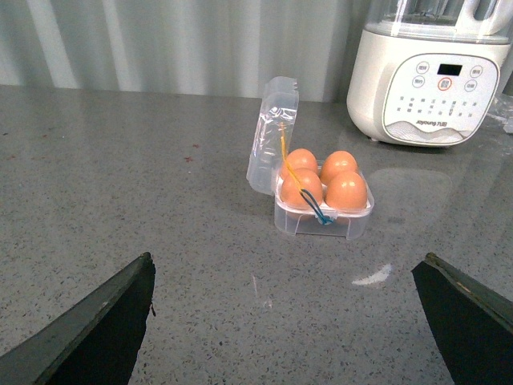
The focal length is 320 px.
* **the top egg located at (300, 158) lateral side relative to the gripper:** right
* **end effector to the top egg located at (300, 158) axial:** 0.241 m
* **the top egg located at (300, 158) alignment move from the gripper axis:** right by 0.039 m and down by 0.066 m
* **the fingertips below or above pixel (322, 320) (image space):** above
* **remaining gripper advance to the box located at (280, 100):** 0.204 m
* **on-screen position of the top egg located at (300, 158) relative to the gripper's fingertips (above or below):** above
